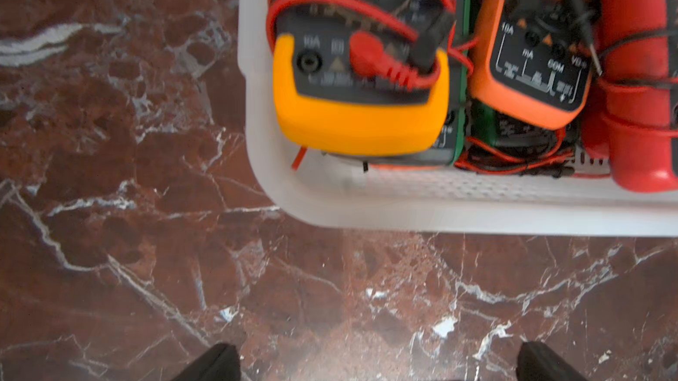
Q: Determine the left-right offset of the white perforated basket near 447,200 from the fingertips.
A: It's 3.4 centimetres to the right.
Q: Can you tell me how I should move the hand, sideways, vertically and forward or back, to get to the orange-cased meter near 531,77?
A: About 9.2 centimetres to the right, 6.7 centimetres up and 12.2 centimetres forward.
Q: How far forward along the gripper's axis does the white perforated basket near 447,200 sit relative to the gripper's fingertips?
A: About 6.4 centimetres.
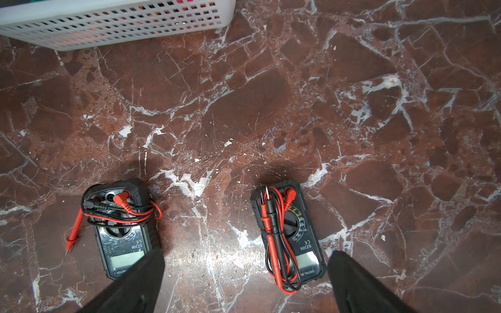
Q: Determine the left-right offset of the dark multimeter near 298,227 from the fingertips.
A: It's 6.5 centimetres to the right.
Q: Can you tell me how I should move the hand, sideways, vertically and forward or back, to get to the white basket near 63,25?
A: About 20.8 centimetres to the left, 12.4 centimetres up and 17.6 centimetres forward.
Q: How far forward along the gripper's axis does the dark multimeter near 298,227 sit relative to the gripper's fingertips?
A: About 9.6 centimetres.
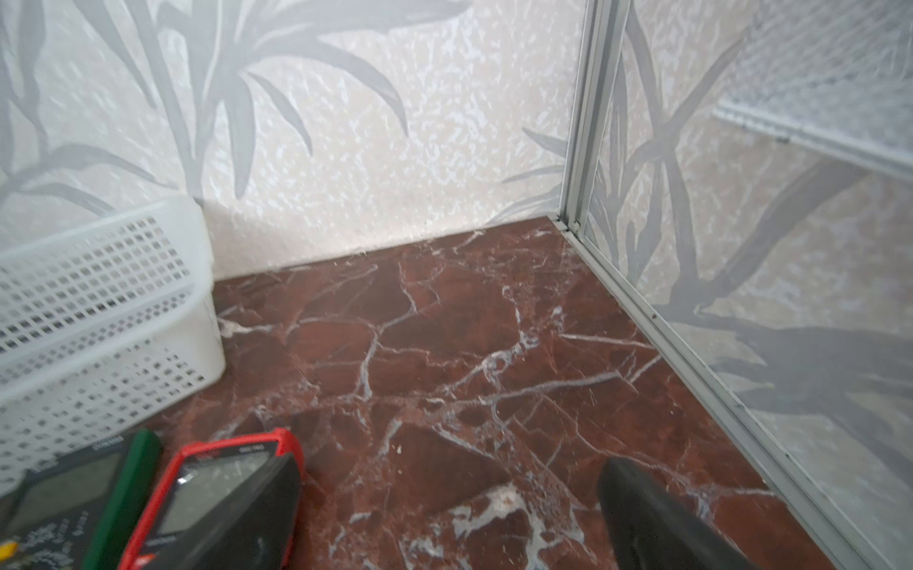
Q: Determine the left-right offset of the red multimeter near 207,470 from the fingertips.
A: It's 16.2 centimetres to the left.
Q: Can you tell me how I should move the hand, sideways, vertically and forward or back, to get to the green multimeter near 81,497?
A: About 26.7 centimetres to the left, 14.4 centimetres down and 7.9 centimetres forward.
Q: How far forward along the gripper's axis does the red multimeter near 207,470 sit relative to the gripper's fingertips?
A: About 7.8 centimetres.
